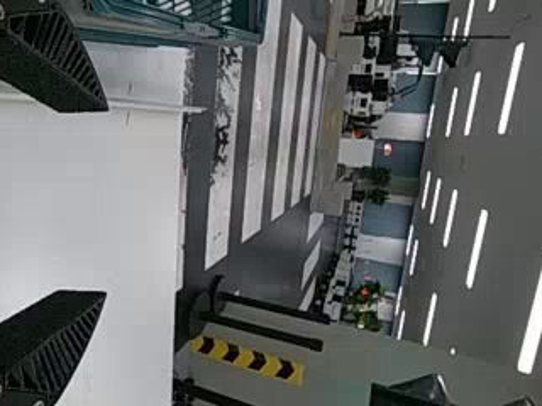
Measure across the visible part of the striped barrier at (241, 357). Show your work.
Real size ≈ 78.7 cm
Edge pixels: (191, 342), (301, 375)
Size in pixels = sqrt((301 - 191)^2 + (375 - 342)^2) = 115 px
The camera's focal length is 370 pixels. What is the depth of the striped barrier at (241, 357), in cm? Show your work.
Depth = focal length * real size / size in pixels = 370 * 78.7 / 115 = 253.2 cm
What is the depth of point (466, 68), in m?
8.430
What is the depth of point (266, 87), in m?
3.360
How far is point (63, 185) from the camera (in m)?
0.395
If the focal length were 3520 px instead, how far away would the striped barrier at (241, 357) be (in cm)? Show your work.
Depth = focal length * real size / size in pixels = 3520 * 78.7 / 115 = 2408.9 cm
